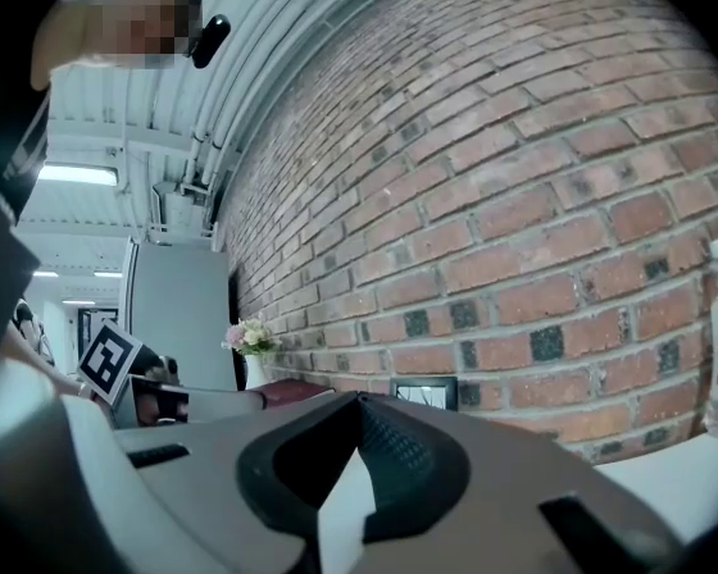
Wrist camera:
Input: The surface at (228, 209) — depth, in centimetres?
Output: The surface at (228, 209) sits about 148.5 centimetres away.
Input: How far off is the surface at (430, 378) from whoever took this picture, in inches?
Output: Approximately 10.8 inches.
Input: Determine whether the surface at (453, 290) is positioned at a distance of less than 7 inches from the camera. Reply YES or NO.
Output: NO
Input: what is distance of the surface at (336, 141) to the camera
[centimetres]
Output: The surface at (336, 141) sits about 47.4 centimetres away.
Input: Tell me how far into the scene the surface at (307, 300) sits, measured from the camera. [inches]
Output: The surface at (307, 300) sits about 20.5 inches away.
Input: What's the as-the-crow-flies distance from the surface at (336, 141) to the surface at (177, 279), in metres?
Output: About 0.959 metres, straight-line.
